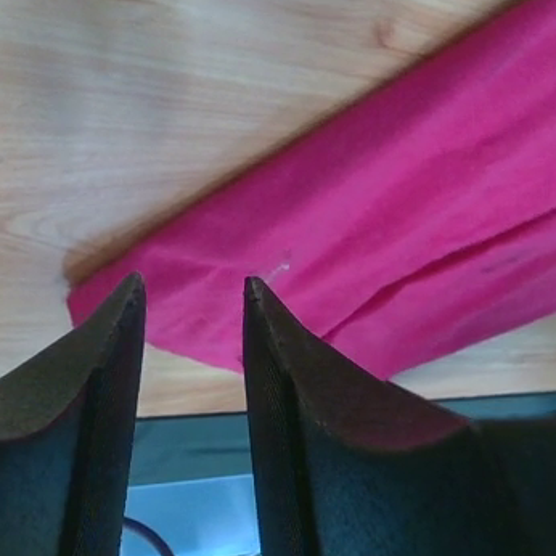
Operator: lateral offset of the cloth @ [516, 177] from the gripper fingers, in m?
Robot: Right by 0.107 meters.
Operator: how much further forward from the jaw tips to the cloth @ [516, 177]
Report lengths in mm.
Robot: About 61 millimeters.
